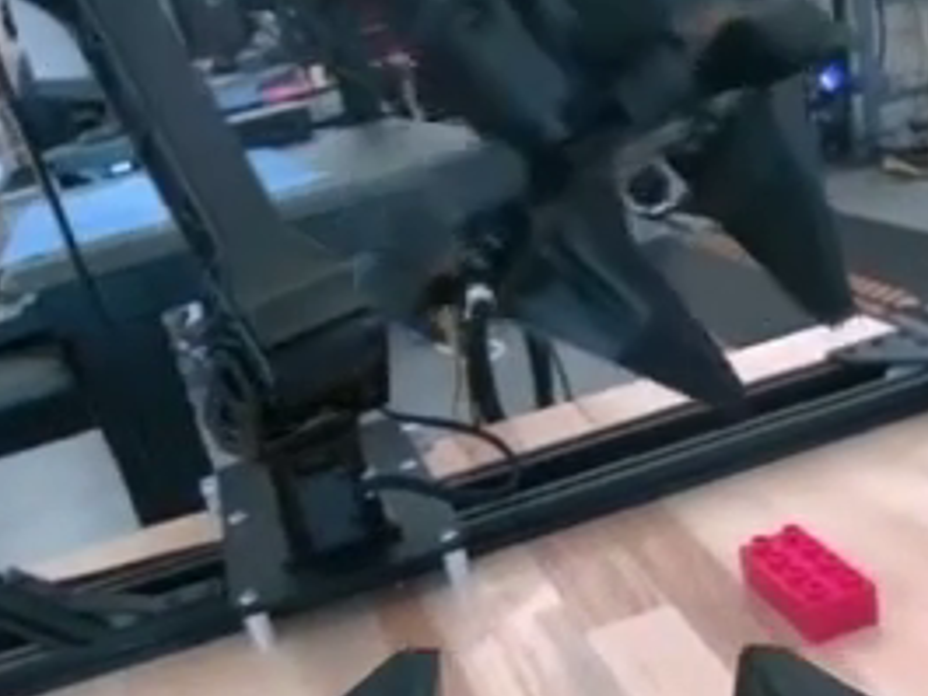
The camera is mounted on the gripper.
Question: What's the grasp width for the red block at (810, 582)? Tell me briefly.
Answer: Width-wise, the red block at (810, 582) comes in at 0.038 m.

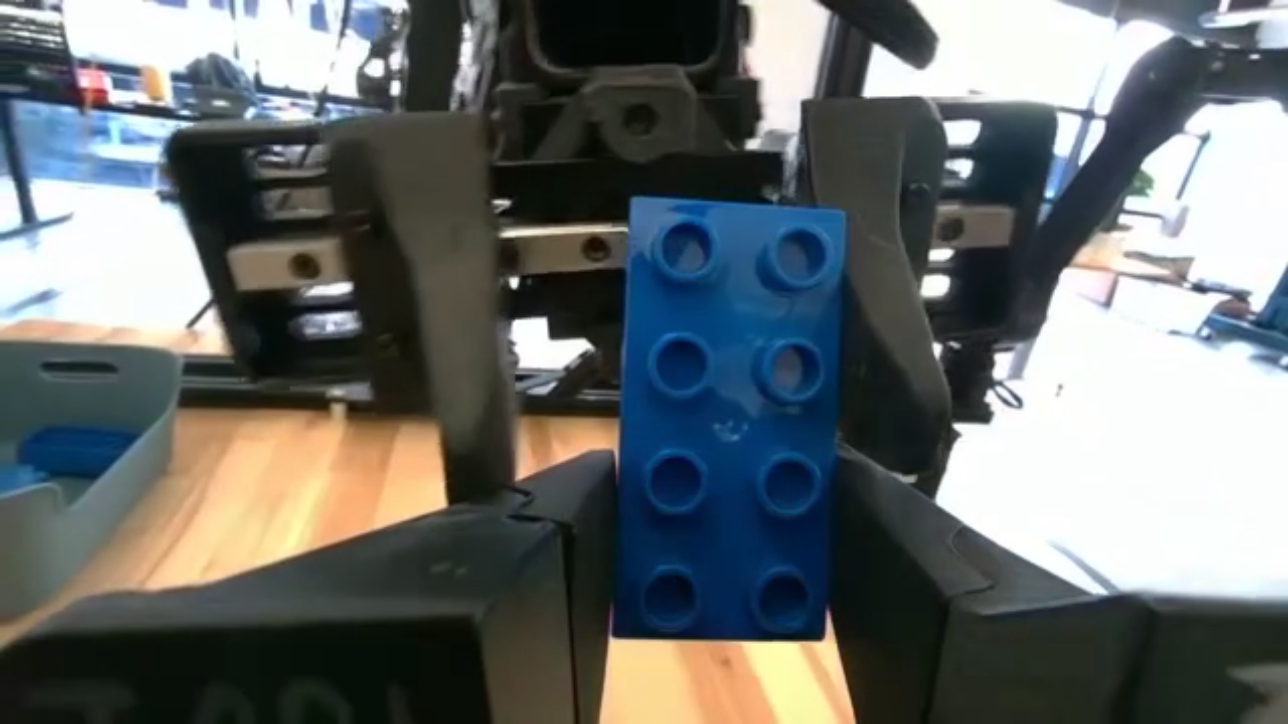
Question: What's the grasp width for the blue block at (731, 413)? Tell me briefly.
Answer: Width-wise, the blue block at (731, 413) comes in at 0.031 m.

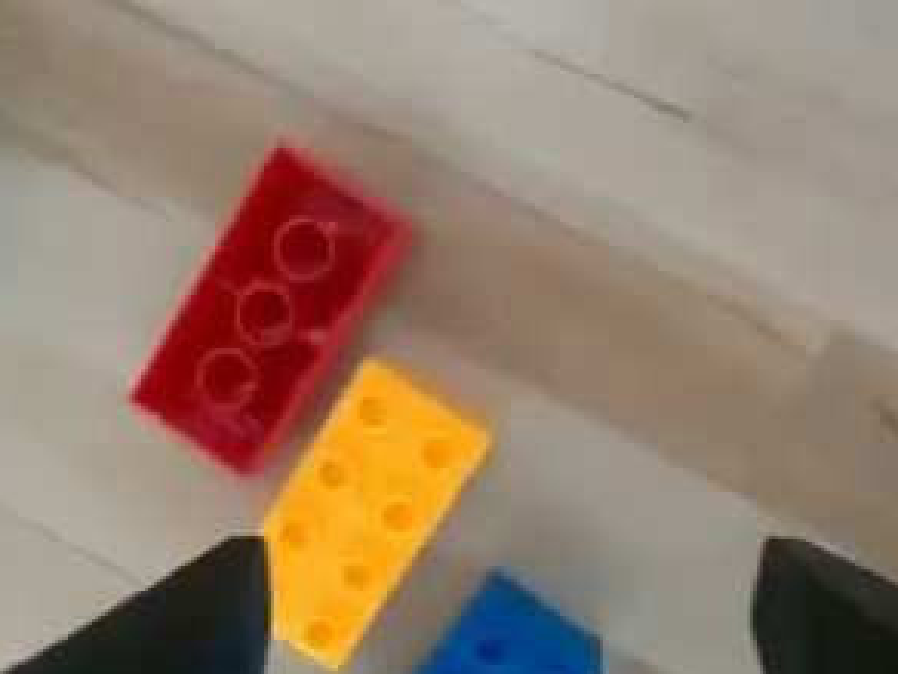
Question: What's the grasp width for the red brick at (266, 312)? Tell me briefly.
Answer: Width-wise, the red brick at (266, 312) comes in at 0.035 m.

